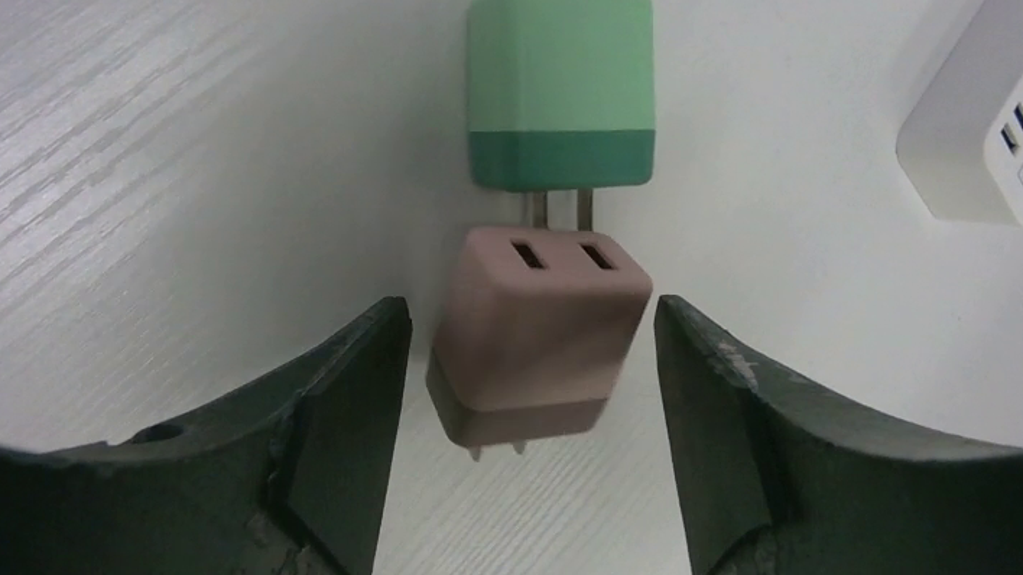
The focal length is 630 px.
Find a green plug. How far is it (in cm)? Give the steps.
Position in the image: (558, 36)
Endpoints: (468, 87), (653, 87)
Span in pixels = 653 − 468 = 185 px
Actual span ≈ 4.4 cm
Distance from the camera = focal length × actual span / span in pixels = 630 × 4.4 / 185 = 15.0 cm
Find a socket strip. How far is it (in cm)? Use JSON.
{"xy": [1004, 114], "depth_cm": 20.7}
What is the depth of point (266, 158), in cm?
13.7
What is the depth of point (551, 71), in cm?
13.6
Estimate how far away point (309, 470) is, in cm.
8.4
